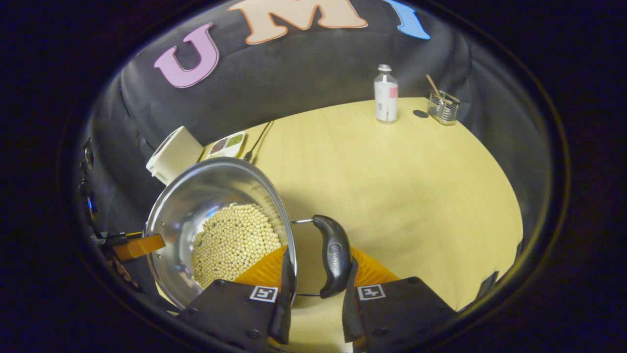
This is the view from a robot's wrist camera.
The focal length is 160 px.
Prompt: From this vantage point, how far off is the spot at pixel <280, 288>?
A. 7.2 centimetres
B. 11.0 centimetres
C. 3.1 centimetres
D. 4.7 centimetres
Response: A.

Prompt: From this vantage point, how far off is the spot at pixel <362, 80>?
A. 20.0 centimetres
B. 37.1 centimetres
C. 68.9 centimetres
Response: B.

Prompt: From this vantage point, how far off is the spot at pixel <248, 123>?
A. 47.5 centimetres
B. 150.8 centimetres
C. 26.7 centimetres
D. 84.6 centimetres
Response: A.

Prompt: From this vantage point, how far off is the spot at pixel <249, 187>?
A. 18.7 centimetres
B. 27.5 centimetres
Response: A.

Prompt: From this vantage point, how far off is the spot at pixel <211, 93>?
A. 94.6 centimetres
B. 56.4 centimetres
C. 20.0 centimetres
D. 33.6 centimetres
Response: D.

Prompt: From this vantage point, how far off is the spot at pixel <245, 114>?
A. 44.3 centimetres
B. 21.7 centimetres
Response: A.

